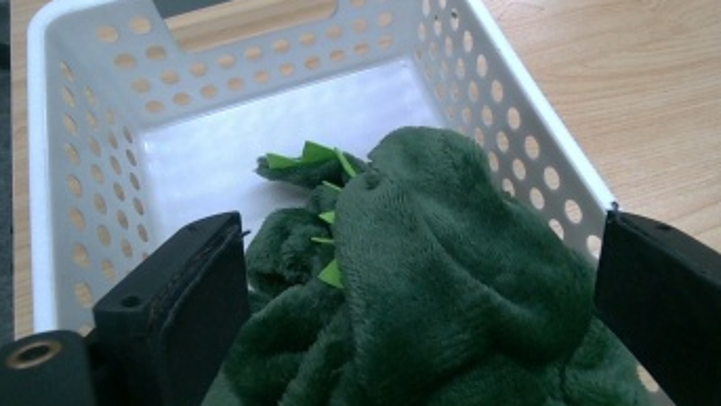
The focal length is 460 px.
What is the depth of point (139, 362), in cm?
6.4
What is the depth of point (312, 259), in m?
0.162
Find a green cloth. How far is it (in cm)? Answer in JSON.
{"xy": [450, 362], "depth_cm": 11.2}
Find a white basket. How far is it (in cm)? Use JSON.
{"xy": [156, 118], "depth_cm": 23.8}
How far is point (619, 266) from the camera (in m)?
0.089
